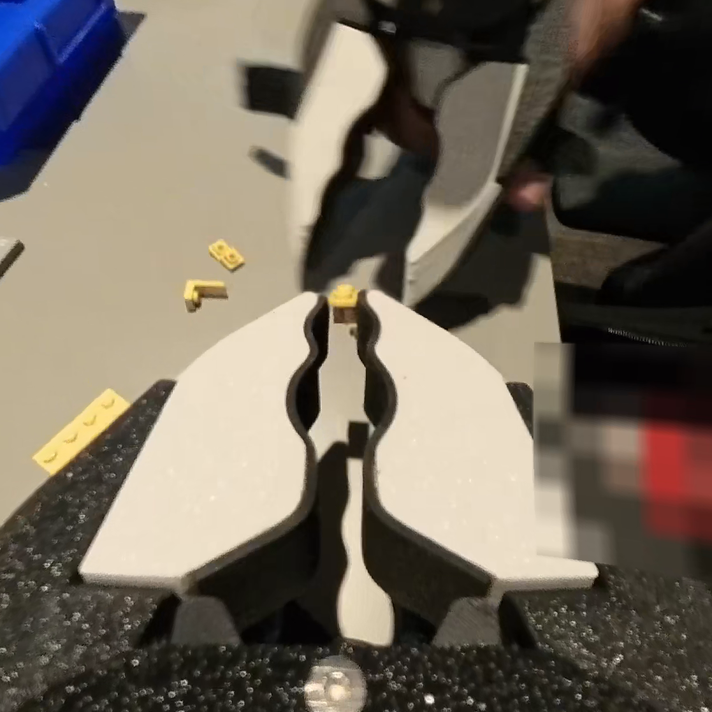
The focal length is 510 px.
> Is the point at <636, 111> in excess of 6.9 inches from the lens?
Yes.
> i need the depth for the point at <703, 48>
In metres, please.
0.240 metres or so.
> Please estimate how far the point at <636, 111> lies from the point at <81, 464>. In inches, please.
They're about 12.2 inches apart.
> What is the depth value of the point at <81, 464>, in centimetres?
Roughly 7.7 centimetres.
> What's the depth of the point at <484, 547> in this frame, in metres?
It's 0.068 metres away.
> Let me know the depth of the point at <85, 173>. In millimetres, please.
267 millimetres.
